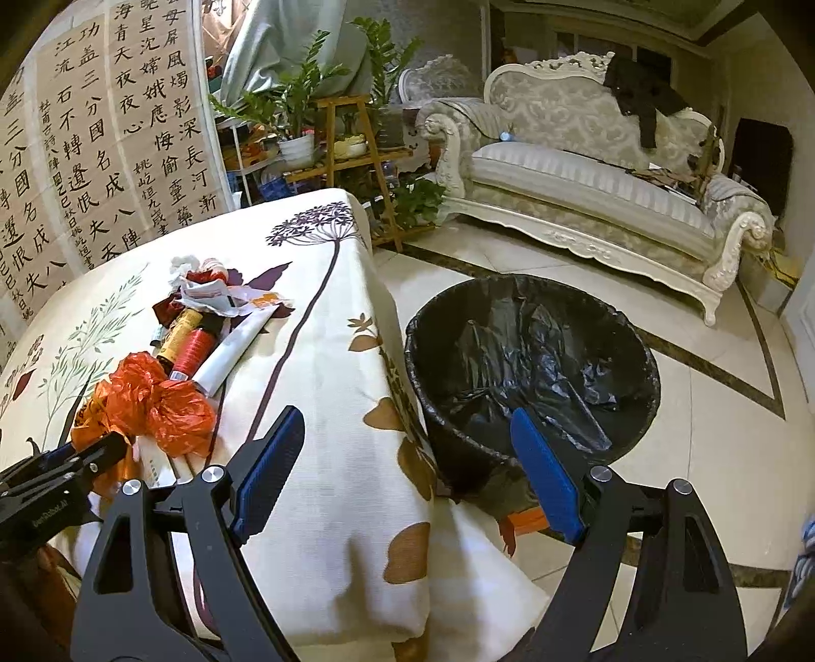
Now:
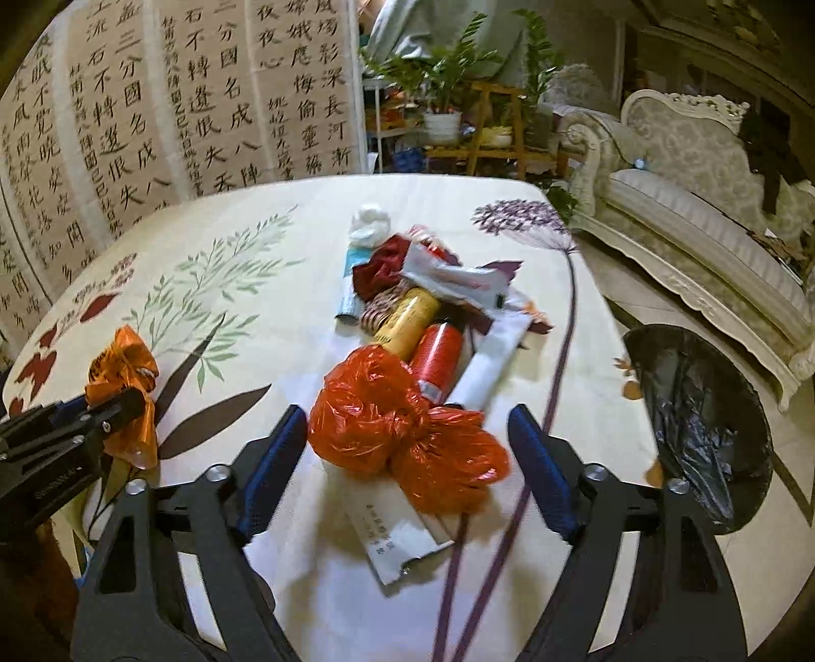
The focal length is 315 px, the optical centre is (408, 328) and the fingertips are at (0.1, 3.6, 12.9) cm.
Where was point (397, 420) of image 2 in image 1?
[139, 391]
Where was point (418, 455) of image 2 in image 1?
[155, 414]
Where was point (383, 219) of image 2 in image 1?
[186, 261]
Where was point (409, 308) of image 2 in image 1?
[180, 324]
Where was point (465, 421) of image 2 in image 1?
[185, 387]
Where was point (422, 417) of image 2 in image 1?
[152, 388]
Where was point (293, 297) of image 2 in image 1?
[133, 338]
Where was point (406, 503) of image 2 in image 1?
[162, 453]
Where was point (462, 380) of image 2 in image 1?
[203, 365]
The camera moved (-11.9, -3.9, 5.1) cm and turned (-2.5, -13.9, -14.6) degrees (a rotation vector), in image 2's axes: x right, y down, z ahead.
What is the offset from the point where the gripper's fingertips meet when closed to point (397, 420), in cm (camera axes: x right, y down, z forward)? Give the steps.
In image 1: (139, 391)
Lens distortion: too large to triangulate
Depth by eye ≈ 11.1 cm
Right of the camera = (x - centre x) · depth / focal length = (397 - 408) · 11.1 / 315 = -0.4 cm
Down from the camera = (y - centre y) · depth / focal length = (420 - 328) · 11.1 / 315 = 3.2 cm
From the fingertips = (right, down, depth) - fingertips = (-0.4, 3.2, 11.1) - (0.1, 3.6, 12.9) = (-0.5, -0.4, -1.8) cm
Between the fingers? yes
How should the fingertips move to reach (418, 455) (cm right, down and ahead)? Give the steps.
In image 1: (155, 414)
Lens distortion: too large to triangulate
Depth by eye ≈ 11.1 cm
Right of the camera ≈ 0.4 cm
Down from the camera ≈ 4.7 cm
From the fingertips = (right, down, depth) - fingertips = (0.4, 4.7, 11.1) - (0.1, 3.6, 12.9) = (0.3, 1.1, -1.8) cm
Between the fingers? yes
